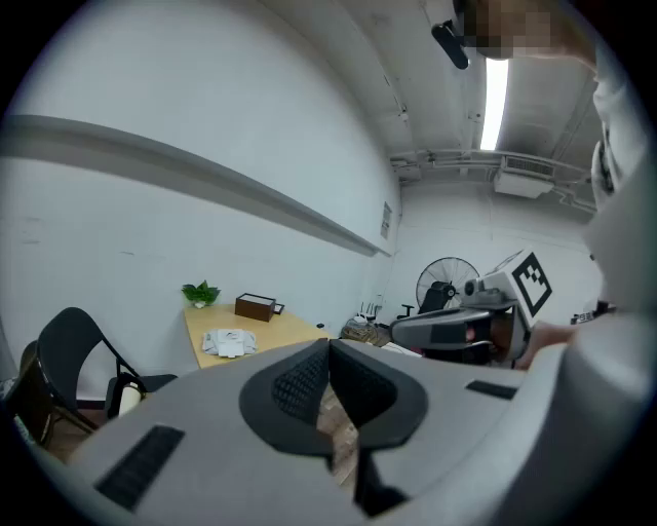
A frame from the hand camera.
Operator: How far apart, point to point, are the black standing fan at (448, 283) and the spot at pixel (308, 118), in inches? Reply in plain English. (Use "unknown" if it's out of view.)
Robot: About 87.6in apart.
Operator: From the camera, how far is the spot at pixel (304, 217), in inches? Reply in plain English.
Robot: The spot at pixel (304, 217) sits about 52.2in away.
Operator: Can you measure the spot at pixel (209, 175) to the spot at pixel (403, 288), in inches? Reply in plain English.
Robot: It comes to 123.0in.
